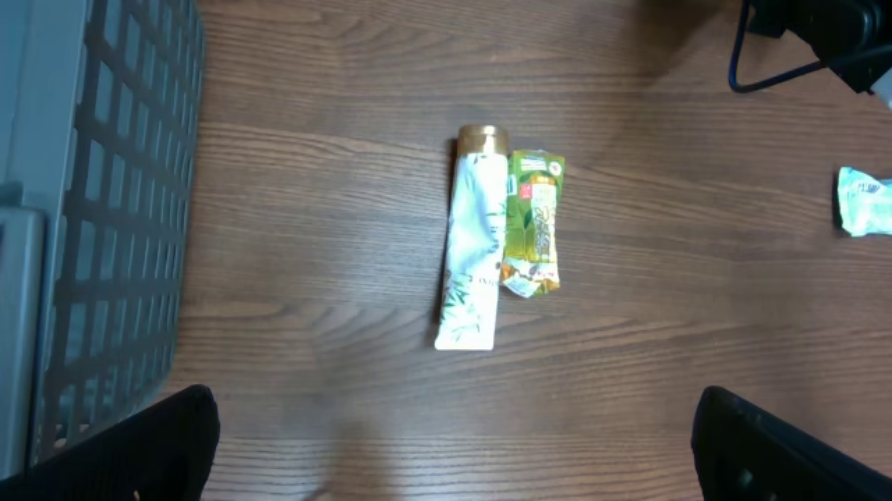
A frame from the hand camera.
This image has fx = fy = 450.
(1) gripper aperture needed for the green packet seen at (531, 279)? Reply in plain English.
Solution: That'd be about 1.8 inches.
(2) What length does the green packet seen at (531, 279) have? Reply in plain English.
Solution: I'd guess 5.5 inches.
(3) Which lies at a shorter distance from the camera: the green packet seen at (531, 279) or the teal packet seen at (862, 192)? Reply in plain English.
Solution: Going with the green packet.
